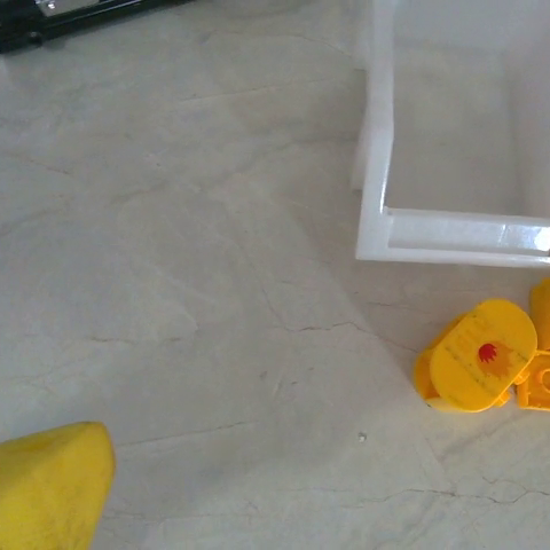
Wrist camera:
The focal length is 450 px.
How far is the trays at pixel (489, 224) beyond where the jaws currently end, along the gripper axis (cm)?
Approx. 14.9 centimetres.
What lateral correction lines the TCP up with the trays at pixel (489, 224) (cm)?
My estimate is 7.9 centimetres right.
